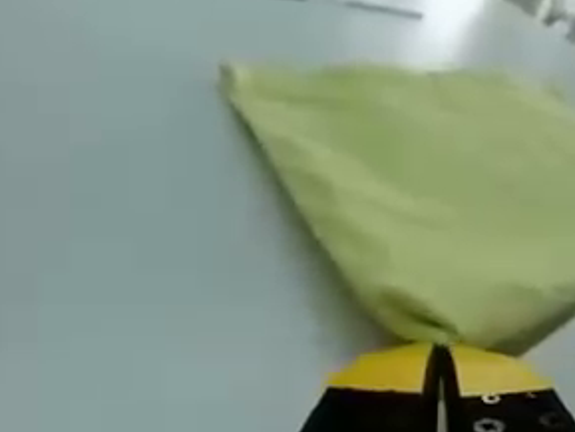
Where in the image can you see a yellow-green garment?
(450,188)

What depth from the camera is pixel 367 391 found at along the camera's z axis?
0.090 m

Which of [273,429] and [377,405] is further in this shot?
[273,429]

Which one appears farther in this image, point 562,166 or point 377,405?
point 562,166

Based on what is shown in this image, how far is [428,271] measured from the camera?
155mm

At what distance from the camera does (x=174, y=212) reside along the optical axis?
7.04 inches

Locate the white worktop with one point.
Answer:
(2,217)

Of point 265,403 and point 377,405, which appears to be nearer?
point 377,405

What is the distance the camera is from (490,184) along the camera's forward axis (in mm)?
216

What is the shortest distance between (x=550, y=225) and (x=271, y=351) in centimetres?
16.3

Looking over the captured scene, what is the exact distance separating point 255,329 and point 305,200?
6.2cm

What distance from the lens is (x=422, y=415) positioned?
80mm

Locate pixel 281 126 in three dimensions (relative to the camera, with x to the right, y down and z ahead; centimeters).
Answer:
(-0.4, -4.7, 22.2)

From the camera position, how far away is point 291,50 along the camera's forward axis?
311 millimetres

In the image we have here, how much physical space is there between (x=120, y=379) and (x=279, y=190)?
0.368 feet

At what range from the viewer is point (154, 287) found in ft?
0.506

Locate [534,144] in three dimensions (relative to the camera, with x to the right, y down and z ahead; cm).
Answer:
(17.2, -5.0, 25.8)

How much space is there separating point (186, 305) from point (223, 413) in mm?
41

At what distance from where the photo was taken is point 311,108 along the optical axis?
241 mm
